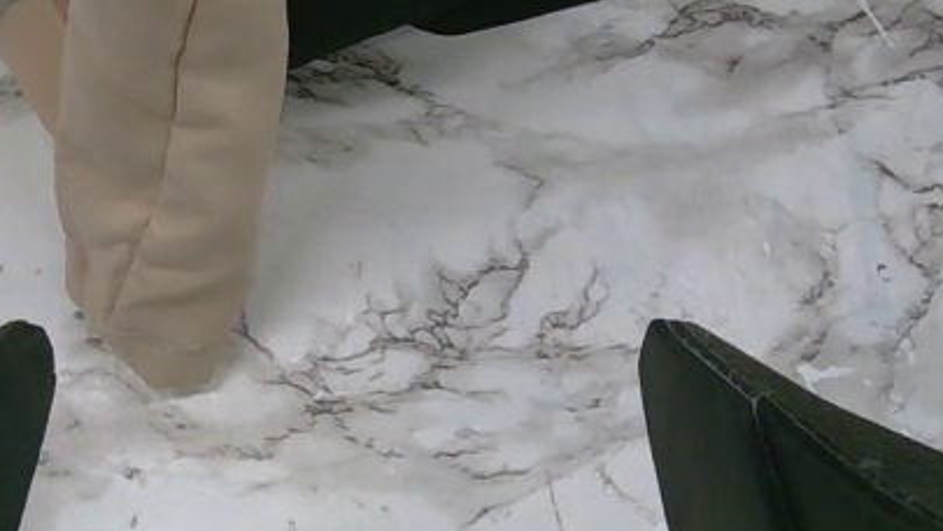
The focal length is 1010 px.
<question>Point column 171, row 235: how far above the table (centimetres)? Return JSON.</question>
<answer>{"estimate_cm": 7.7}</answer>
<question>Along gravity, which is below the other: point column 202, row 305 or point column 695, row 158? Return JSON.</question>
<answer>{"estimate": "point column 695, row 158"}</answer>
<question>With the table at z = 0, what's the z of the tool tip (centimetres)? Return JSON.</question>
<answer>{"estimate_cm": 17.9}</answer>
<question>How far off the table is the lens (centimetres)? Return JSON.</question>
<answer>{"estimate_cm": 32.8}</answer>
